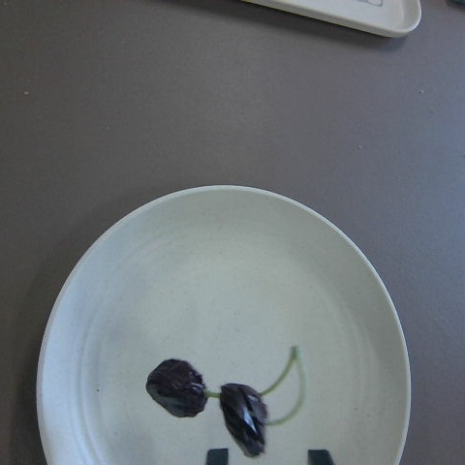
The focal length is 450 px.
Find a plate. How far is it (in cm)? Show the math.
Position in the image: (120, 252)
Edges: (46, 325), (400, 325)
Apparent size = 400 - 46 = 354 px
True size: about 19.3 cm
Depth = focal length * true size / apparent size = 450 * 19.3 / 354 = 24.5 cm
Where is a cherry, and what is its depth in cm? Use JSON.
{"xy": [204, 393], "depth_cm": 21.3}
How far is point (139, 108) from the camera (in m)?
0.284
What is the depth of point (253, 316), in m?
0.264
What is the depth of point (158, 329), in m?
0.243
